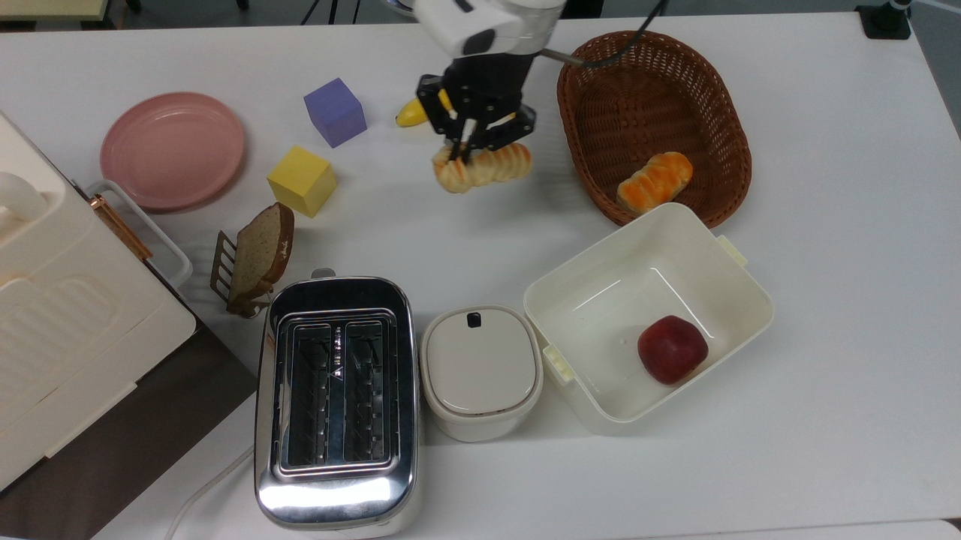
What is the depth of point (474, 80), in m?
0.631
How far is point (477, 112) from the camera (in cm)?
69.0
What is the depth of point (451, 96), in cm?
67.9
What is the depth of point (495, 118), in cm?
69.2
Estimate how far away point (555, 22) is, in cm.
59.4
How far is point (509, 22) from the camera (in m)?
0.563
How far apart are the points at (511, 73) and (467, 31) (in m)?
0.084
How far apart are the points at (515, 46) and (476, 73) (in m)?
0.051
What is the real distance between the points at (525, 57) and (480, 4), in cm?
7.4
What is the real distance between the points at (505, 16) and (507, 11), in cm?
0.5
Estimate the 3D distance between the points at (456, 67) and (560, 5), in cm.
11.8
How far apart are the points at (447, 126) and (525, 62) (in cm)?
12.8
